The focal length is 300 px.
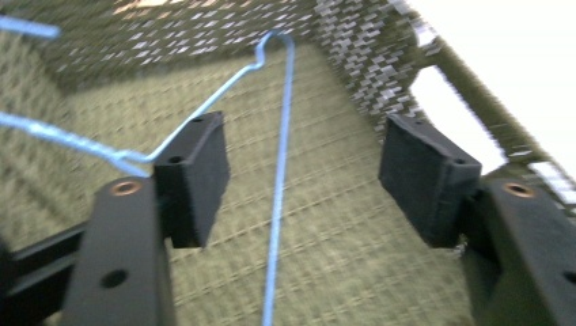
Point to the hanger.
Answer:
(277, 204)

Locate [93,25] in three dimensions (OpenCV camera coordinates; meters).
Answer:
(-0.160, -0.114, 0.240)

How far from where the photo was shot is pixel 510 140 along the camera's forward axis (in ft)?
0.562

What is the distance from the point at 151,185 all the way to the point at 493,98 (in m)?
0.193

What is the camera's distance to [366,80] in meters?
0.273

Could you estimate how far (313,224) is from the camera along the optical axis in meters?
0.226

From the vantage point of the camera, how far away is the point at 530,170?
0.165m

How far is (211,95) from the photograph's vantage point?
267 mm

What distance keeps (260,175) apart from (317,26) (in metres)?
0.183

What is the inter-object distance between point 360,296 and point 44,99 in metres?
0.278

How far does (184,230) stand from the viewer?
82 millimetres

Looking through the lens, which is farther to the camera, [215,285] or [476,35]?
[476,35]

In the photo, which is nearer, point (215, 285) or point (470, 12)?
point (215, 285)

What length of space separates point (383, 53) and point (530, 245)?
0.714 feet

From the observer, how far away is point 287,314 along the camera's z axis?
19.6 centimetres

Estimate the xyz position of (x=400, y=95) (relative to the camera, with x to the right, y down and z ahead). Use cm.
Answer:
(9.2, -5.6, 24.2)

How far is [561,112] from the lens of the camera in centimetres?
33.4

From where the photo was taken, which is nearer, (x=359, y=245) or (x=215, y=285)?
(x=215, y=285)
